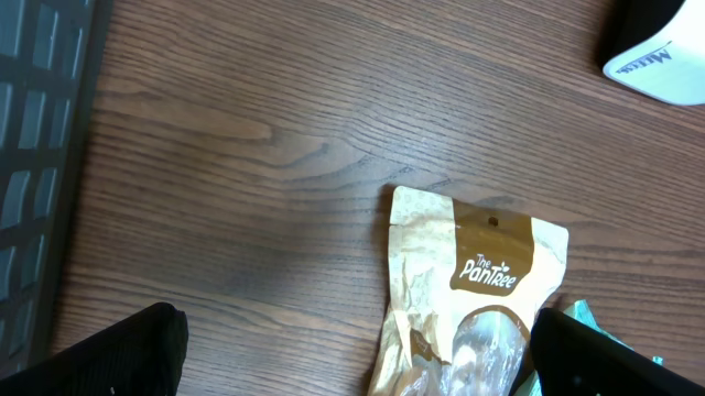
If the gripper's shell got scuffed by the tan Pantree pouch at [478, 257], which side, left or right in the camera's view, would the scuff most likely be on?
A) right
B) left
A) right
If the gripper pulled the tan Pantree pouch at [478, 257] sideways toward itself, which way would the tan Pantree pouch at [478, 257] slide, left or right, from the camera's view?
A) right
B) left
B) left
